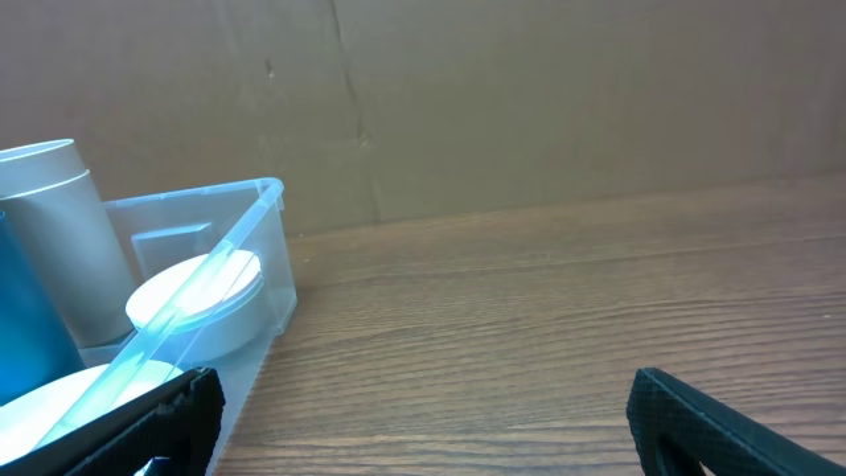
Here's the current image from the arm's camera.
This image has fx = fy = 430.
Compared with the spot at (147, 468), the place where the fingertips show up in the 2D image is higher.
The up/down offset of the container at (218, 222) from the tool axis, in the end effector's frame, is 11 centimeters down.
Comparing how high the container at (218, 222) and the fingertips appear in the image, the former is higher.
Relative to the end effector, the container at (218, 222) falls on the left.
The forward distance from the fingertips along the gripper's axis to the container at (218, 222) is 35 centimeters.
